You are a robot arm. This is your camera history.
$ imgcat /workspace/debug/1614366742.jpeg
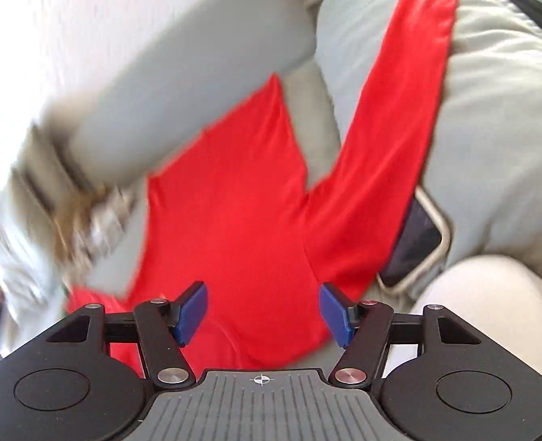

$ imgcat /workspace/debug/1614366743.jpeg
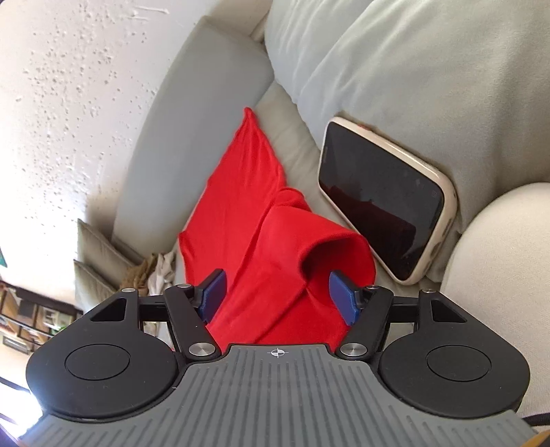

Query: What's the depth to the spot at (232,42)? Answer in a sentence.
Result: Its depth is about 489 mm.
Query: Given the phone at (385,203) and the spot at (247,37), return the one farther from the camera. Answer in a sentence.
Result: The spot at (247,37) lies farther out.
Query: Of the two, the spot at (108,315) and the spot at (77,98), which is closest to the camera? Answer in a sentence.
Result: The spot at (108,315) is closest.
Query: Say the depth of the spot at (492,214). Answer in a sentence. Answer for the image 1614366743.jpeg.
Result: Its depth is about 98 mm.
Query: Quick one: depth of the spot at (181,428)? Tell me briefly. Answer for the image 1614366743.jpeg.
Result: Somewhere near 32 mm.
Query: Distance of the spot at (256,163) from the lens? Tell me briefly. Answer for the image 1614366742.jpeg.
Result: About 490 mm from the camera.
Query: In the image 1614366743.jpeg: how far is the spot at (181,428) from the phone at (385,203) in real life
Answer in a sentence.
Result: That's roughly 181 mm.
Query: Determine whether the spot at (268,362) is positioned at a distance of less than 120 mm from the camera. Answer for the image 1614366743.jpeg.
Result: yep
